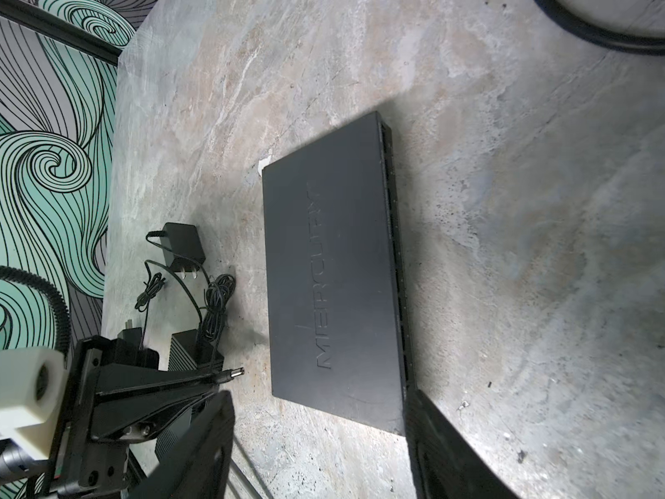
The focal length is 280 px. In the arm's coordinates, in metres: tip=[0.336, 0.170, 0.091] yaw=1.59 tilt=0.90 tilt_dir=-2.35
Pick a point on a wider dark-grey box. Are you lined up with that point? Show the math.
Wider dark-grey box: pixel (341, 359)
Spot straight below the gripper: (397, 364)
Error right in the image: about -0.035 m
Error up in the image: about -0.003 m
Image right, in the arm's axes = (cos(yaw), sin(yaw)) = (cos(1.59), sin(1.59)) = (-0.019, 1.000)
Image up, in the arm's axes = (-sin(yaw), cos(yaw)) = (-1.000, -0.019)
Move = error right * image right + error up * image up = -0.035 * (-0.019, 1.000) + (-0.003) * (-1.000, -0.019) = (0.004, -0.035) m
Target = tip + move = (0.336, 0.170) + (0.004, -0.035) = (0.340, 0.135) m
Length of the move = sqrt(0.004^2 + (-0.035)^2) = 0.035 m
Lined up (within 0.02 m)? 0.035 >= 0.02, so no
